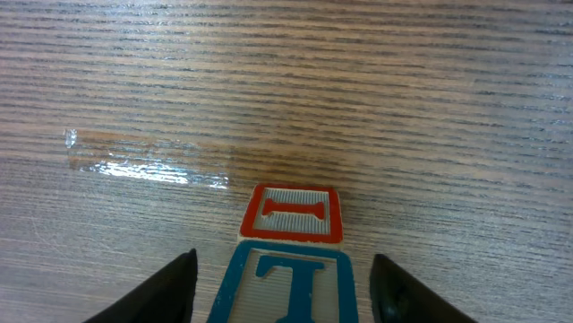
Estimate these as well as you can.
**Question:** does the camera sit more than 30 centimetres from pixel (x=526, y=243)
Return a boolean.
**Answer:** False

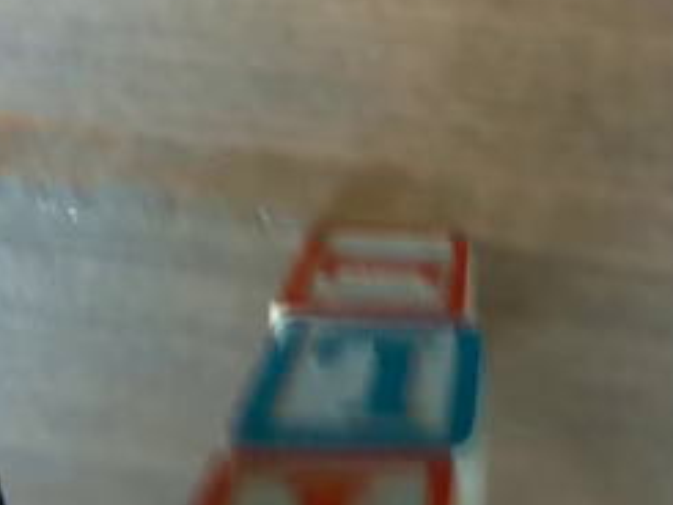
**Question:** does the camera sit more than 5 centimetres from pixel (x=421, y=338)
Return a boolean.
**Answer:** True

